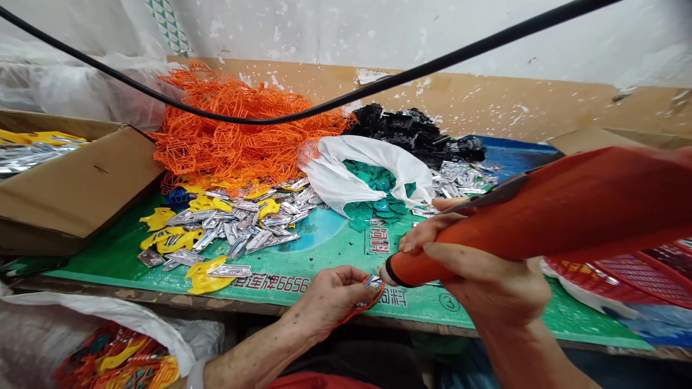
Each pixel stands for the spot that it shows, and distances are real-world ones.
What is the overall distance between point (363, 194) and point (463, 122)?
75.6cm

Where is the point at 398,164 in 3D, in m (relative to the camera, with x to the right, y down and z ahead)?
(0.151, -0.107, 0.431)

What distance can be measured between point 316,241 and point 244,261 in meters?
0.138

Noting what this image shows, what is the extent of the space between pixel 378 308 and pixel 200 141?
1.988ft

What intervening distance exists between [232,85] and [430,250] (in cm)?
61.4

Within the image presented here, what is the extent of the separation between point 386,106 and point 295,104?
0.414 meters

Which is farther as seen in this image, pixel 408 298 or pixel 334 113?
pixel 334 113

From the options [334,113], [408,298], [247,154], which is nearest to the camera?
[408,298]

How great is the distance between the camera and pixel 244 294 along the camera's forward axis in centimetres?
27.0

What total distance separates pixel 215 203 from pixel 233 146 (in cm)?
19.7

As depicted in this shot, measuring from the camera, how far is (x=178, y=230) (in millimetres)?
329

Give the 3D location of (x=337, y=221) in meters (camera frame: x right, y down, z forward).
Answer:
(-0.003, 0.077, 0.403)

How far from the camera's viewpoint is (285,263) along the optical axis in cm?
31.3

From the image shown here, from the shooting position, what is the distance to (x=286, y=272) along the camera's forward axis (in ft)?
0.987

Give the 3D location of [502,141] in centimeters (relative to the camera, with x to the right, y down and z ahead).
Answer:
(79.3, -35.6, 82.7)

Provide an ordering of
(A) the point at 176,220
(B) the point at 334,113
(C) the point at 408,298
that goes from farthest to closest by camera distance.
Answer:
1. (B) the point at 334,113
2. (A) the point at 176,220
3. (C) the point at 408,298

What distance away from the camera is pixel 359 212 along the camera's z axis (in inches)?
16.50

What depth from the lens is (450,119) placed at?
752mm

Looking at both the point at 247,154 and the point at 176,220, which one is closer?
the point at 176,220

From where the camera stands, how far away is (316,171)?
452 mm

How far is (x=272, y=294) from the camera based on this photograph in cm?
27.0

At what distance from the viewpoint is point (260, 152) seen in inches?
18.61

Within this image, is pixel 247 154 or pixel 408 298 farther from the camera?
pixel 247 154
